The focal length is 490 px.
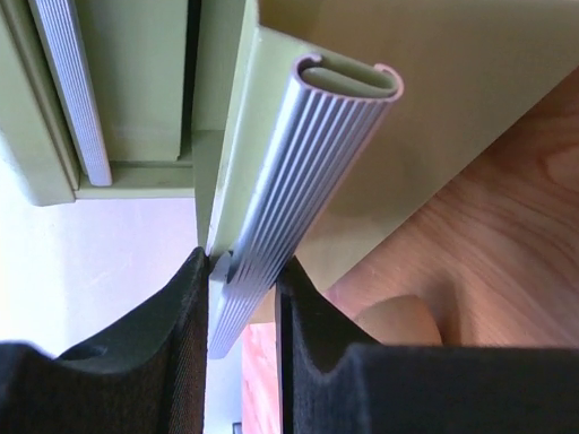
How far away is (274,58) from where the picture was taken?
2.66 inches

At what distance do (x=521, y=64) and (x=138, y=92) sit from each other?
205 mm

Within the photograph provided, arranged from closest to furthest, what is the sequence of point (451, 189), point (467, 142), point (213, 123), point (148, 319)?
1. point (148, 319)
2. point (467, 142)
3. point (451, 189)
4. point (213, 123)

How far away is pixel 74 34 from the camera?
19.2cm

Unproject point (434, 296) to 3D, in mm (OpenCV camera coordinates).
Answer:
(51, 28, 175)

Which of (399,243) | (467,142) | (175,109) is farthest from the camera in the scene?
(175,109)

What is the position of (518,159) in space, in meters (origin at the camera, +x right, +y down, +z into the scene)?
(0.061, -0.015, 0.131)

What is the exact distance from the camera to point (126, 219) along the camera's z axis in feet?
1.95

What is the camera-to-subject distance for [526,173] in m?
0.13

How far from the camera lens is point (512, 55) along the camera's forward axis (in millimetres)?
94

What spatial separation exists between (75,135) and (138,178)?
66mm

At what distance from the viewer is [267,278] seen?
115 mm

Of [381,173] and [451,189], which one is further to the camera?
[451,189]

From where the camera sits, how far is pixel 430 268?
176 mm

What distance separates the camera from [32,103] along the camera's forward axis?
0.21 meters

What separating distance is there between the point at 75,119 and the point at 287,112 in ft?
0.69

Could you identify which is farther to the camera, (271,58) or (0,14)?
(0,14)

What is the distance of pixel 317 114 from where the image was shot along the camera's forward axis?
0.210 feet

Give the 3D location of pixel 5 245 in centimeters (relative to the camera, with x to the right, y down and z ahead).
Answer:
(-33.9, 3.4, 56.3)

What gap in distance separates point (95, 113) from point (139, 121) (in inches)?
1.49

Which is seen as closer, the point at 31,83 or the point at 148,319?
the point at 148,319

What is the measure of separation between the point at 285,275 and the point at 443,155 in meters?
0.05

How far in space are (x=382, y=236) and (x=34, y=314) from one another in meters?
0.55
